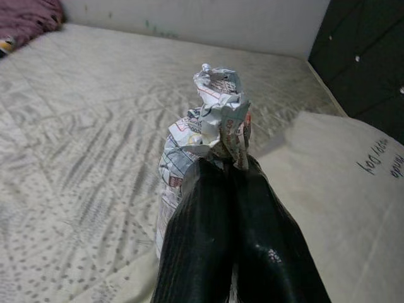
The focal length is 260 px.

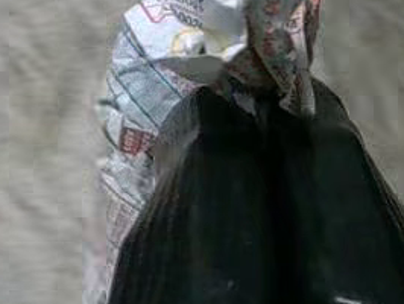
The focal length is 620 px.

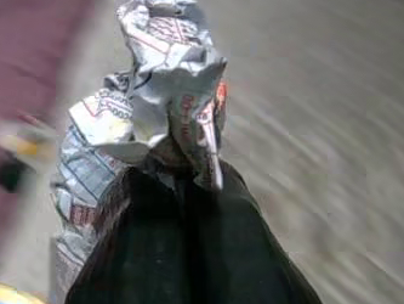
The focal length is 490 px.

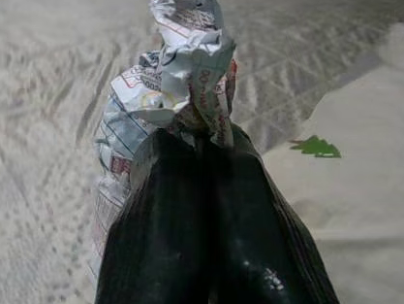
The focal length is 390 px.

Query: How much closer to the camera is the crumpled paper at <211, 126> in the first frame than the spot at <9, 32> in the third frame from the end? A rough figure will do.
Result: 54cm
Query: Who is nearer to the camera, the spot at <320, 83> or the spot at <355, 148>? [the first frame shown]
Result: the spot at <355, 148>
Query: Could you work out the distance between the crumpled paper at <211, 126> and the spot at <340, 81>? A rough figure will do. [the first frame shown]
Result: 105cm
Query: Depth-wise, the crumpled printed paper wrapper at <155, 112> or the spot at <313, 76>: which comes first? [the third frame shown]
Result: the crumpled printed paper wrapper at <155, 112>
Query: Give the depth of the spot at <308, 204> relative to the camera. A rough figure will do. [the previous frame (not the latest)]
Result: 65cm
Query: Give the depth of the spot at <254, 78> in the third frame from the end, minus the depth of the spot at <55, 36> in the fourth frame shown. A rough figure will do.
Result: -71cm
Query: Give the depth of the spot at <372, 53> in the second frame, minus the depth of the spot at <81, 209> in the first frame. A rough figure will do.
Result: 21cm
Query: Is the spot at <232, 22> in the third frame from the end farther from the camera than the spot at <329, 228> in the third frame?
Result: nope
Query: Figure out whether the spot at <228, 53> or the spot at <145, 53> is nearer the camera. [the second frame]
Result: the spot at <228, 53>
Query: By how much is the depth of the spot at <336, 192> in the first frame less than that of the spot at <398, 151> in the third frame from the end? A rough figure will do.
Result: 21cm
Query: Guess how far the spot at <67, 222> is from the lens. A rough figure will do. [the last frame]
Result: 48cm
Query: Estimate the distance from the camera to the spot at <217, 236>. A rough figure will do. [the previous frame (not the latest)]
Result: 7cm
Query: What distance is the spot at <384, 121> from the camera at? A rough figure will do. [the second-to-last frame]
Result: 87cm
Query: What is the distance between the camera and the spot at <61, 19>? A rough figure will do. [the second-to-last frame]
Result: 79cm
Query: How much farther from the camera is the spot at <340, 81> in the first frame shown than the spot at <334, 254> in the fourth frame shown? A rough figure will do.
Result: 57cm
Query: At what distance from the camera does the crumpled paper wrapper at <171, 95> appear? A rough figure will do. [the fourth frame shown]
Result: 8cm
